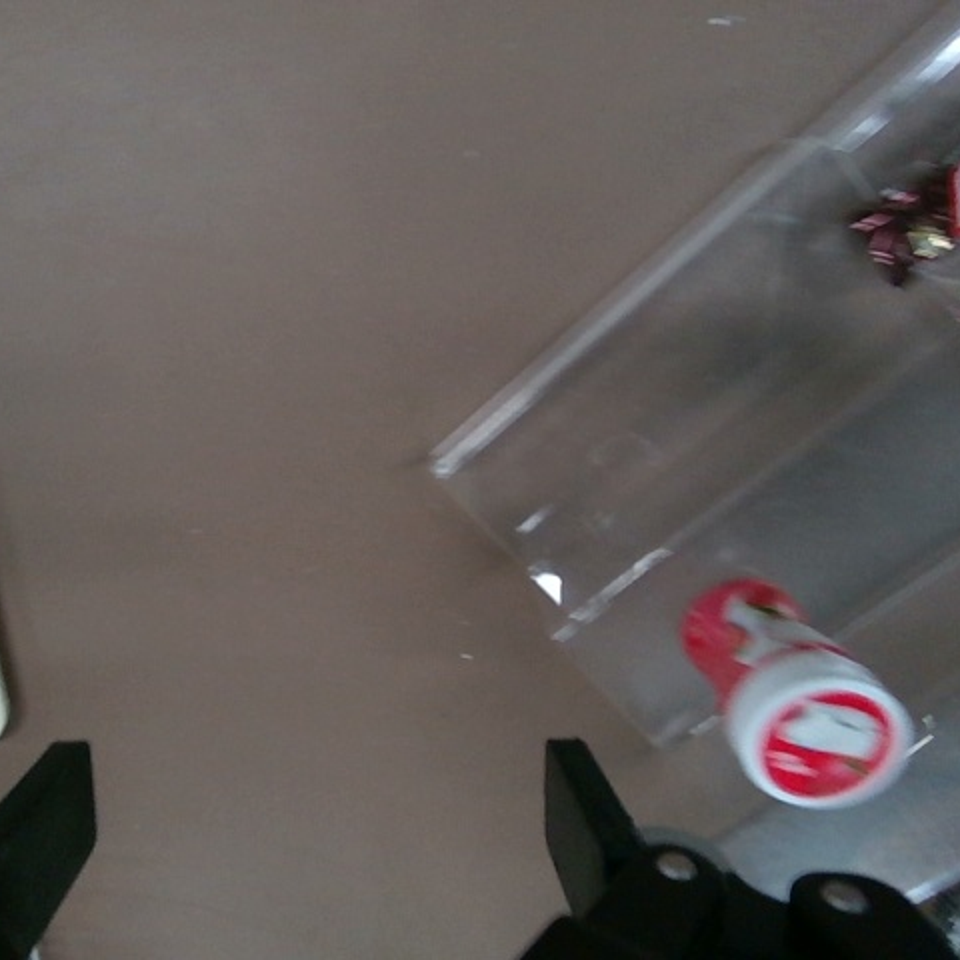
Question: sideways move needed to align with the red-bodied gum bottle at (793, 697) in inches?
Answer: 6 inches to the right.

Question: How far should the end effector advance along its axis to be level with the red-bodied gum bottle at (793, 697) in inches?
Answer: 4 inches.

